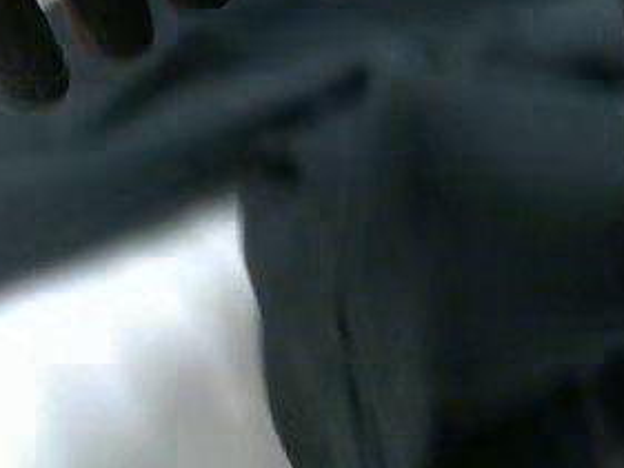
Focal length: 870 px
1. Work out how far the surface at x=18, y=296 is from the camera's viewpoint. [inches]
around 10.3 in
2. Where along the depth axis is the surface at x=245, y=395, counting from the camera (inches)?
around 8.2 in
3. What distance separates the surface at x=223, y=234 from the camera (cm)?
around 26.1 cm
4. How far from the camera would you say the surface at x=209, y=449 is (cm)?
around 19.9 cm
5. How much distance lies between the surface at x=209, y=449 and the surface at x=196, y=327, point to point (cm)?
around 4.1 cm
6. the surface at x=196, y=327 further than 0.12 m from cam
yes
